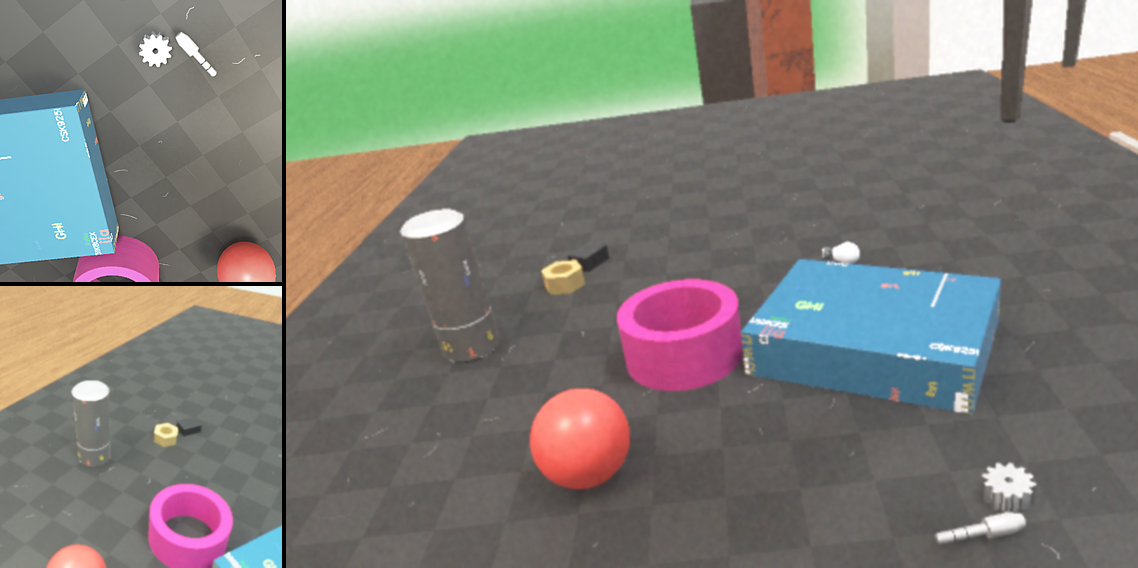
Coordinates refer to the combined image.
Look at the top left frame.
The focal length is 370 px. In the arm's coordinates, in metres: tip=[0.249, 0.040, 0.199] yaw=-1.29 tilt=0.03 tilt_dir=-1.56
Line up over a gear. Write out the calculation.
Gear: pixel (155, 54)
Where the gripper would land: (157, 46)
Error right in the picture ≈ -0.002 m
Error up in the picture ≈ -0.005 m
Picture right, in the arm's axes = (cos(yaw), sin(yaw)) = (cos(-1.29), sin(-1.29)) = (0.277, -0.961)
Picture up, in the arm's axes = (-sin(yaw), cos(yaw)) = (0.961, 0.277)
Move = error right * picture right + error up * picture up = -0.002 * (0.277, -0.961) + (-0.005) * (0.961, 0.277) = (-0.005, 0.001) m
New position = tip + move = (0.249, 0.040) + (-0.005, 0.001) = (0.244, 0.041) m
Length of the move = sqrt((-0.005)^2 + 0.001^2) = 0.005 m
Already lined up (within 0.02 m)? 0.005 < 0.02, so yes
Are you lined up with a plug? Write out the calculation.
Plug: pixel (193, 51)
Where the gripper would land: (157, 46)
Error right in the picture ≈ 0.034 m
Error up in the picture ≈ -0.002 m
Picture right, in the arm's axes = (cos(yaw), sin(yaw)) = (cos(-1.29), sin(-1.29)) = (0.277, -0.961)
Picture up, in the arm's axes = (-sin(yaw), cos(yaw)) = (0.961, 0.277)
Move = error right * picture right + error up * picture up = 0.034 * (0.277, -0.961) + (-0.002) * (0.961, 0.277) = (0.007, -0.033) m
New position = tip + move = (0.249, 0.040) + (0.007, -0.033) = (0.256, 0.007) m
Length of the move = sqrt(0.007^2 + (-0.033)^2) = 0.034 m
Lined up (within 0.02 m)? 0.034 >= 0.02, so no
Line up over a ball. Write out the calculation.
Ball: pixel (245, 265)
Where the gripper would land: (157, 46)
Error right in the picture ≈ 0.096 m
Error up in the picture ≈ -0.229 m
Picture right, in the arm's axes = (cos(yaw), sin(yaw)) = (cos(-1.29), sin(-1.29)) = (0.277, -0.961)
Picture up, in the arm's axes = (-sin(yaw), cos(yaw)) = (0.961, 0.277)
Move = error right * picture right + error up * picture up = 0.096 * (0.277, -0.961) + (-0.229) * (0.961, 0.277) = (-0.193, -0.156) m
New position = tip + move = (0.249, 0.040) + (-0.193, -0.156) = (0.056, -0.116) m
Length of the move = sqrt((-0.193)^2 + (-0.156)^2) = 0.248 m
Already lined up (within 0.02 m)? 0.248 >= 0.02, so no
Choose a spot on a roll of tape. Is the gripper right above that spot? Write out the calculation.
Roll of tape: pixel (120, 263)
Where the gripper would land: (157, 46)
Error right in the picture ≈ -0.041 m
Error up in the picture ≈ -0.234 m
Picture right, in the arm's axes = (cos(yaw), sin(yaw)) = (cos(-1.29), sin(-1.29)) = (0.277, -0.961)
Picture up, in the arm's axes = (-sin(yaw), cos(yaw)) = (0.961, 0.277)
Move = error right * picture right + error up * picture up = -0.041 * (0.277, -0.961) + (-0.234) * (0.961, 0.277) = (-0.236, -0.025) m
New position = tip + move = (0.249, 0.040) + (-0.236, -0.025) = (0.013, 0.015) m
Length of the move = sqrt((-0.236)^2 + (-0.025)^2) = 0.237 m
Lined up (within 0.02 m)? 0.237 >= 0.02, so no
